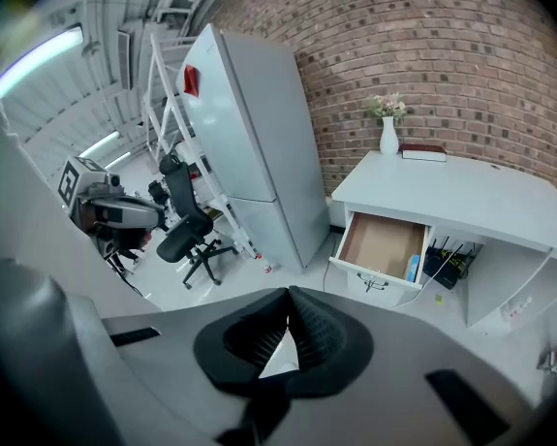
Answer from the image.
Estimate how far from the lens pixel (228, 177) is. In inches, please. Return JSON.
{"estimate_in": 37}
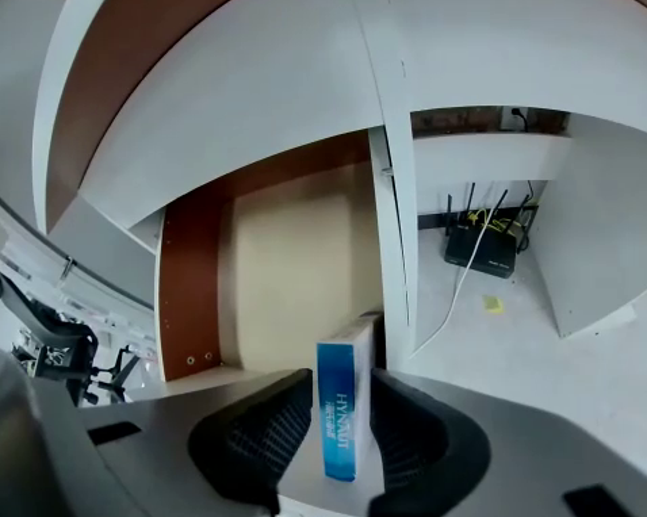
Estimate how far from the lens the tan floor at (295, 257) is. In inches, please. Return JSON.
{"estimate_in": 12}
